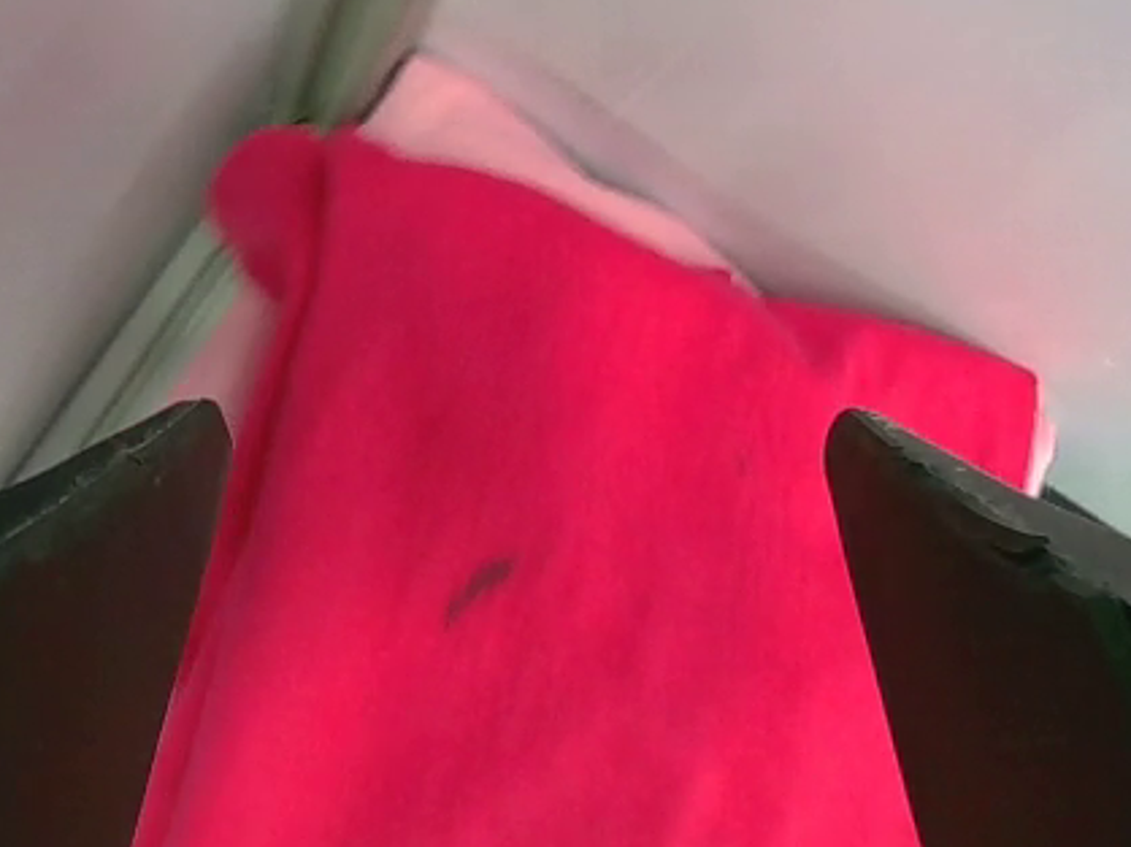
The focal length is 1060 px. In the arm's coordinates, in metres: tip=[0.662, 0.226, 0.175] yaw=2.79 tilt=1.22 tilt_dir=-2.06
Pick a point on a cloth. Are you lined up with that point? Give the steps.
Cloth: pixel (672, 783)
Going straight down, the gripper lands at: (371, 528)
Gap right in the picture: about 0.077 m
Gap up in the picture: about -0.055 m
Picture right, in the arm's axes = (cos(yaw), sin(yaw)) = (cos(2.79), sin(2.79)) = (-0.939, 0.344)
Picture up, in the arm's axes = (-sin(yaw), cos(yaw)) = (-0.344, -0.939)
Move = gap right * picture right + gap up * picture up = 0.077 * (-0.939, 0.344) + (-0.055) * (-0.344, -0.939) = (-0.053, 0.078) m
New position = tip + move = (0.662, 0.226) + (-0.053, 0.078) = (0.609, 0.304) m
Distance to move = sqrt((-0.053)^2 + 0.078^2) = 0.094 m
Lined up (within 0.02 m)? 0.094 >= 0.02, so no
